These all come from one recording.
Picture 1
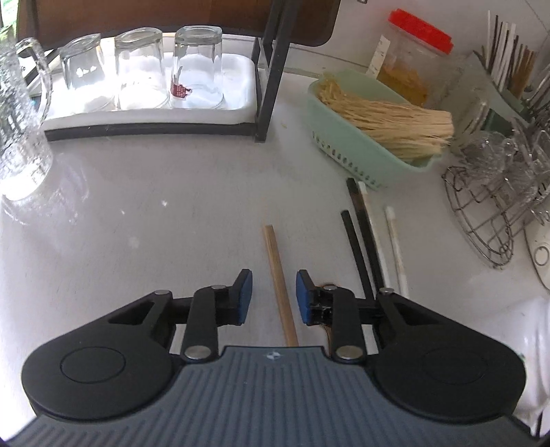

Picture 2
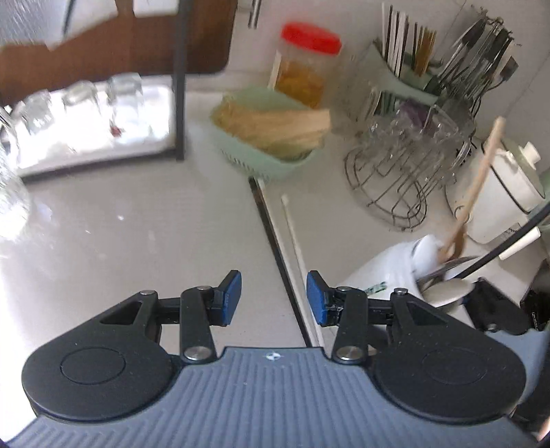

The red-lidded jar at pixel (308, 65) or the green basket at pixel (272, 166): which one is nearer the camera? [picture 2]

green basket

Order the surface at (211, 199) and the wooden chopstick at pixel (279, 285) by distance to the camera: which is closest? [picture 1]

wooden chopstick at pixel (279, 285)

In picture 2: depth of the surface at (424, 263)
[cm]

16.5

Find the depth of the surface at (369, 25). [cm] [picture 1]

27.2

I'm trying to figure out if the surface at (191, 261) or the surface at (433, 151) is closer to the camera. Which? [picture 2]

surface at (191, 261)

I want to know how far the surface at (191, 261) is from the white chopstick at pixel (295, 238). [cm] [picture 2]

12.1

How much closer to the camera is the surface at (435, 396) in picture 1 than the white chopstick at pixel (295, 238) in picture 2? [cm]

26.0

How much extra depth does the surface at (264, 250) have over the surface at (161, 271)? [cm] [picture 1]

2.7

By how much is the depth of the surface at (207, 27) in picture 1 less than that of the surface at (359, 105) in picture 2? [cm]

18.1

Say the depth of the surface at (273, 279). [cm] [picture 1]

18.1

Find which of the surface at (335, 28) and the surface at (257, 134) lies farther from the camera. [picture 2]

surface at (335, 28)

